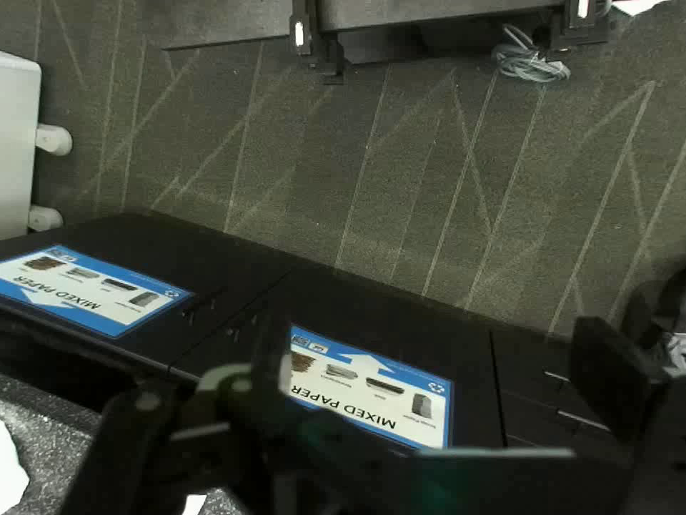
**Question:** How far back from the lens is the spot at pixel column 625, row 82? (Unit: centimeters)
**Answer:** ~112.3 centimeters

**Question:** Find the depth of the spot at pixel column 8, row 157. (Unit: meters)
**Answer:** ~1.324 meters

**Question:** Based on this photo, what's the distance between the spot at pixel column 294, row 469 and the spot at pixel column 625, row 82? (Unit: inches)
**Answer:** ~49.8 inches

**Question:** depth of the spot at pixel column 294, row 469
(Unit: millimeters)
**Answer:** ~90 millimeters

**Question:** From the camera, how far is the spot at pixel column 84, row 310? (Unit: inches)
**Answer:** ~30.4 inches

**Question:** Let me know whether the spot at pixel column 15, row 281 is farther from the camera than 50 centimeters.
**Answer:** yes

